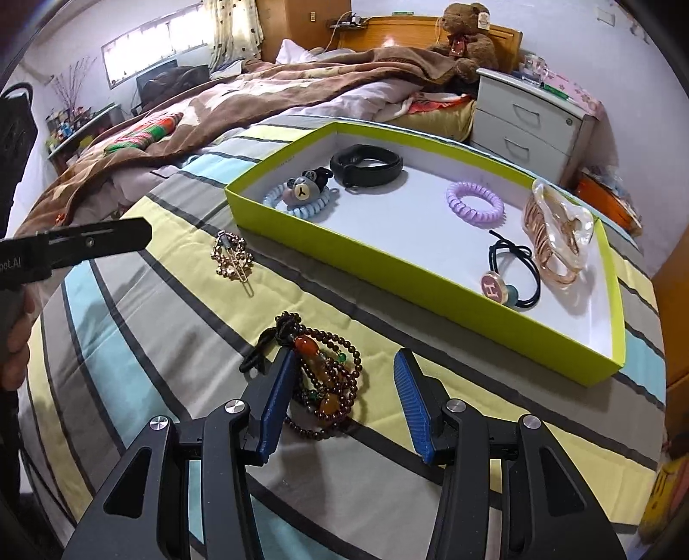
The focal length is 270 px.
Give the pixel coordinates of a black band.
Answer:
(366,168)

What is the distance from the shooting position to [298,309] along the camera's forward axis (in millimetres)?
145

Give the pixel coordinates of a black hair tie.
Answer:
[513, 276]

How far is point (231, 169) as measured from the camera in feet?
0.83

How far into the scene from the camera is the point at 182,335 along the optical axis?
137 millimetres

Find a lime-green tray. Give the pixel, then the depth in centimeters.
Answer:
(388, 280), 13.7 centimeters

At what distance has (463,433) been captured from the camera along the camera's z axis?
0.06 m

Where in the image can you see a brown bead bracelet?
(332, 379)

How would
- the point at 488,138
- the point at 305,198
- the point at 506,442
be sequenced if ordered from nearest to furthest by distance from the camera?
the point at 506,442
the point at 305,198
the point at 488,138

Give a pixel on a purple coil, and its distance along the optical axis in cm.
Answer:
(474,205), 19.2 cm

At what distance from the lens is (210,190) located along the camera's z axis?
0.23 meters

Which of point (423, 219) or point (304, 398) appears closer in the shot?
point (304, 398)

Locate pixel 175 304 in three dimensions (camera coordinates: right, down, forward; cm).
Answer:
(-11.0, 1.0, 15.1)

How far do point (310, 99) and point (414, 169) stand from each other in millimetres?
611

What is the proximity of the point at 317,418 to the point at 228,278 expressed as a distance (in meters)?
0.10

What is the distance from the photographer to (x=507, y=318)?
0.10 meters

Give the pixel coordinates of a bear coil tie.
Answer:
[302,194]

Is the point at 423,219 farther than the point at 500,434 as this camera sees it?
Yes

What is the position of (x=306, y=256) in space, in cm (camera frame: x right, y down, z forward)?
(-2.3, -2.1, 16.7)

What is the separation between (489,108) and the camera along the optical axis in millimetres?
657

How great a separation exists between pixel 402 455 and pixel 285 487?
0.178ft

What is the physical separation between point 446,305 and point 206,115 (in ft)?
3.02

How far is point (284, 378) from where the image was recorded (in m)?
0.09
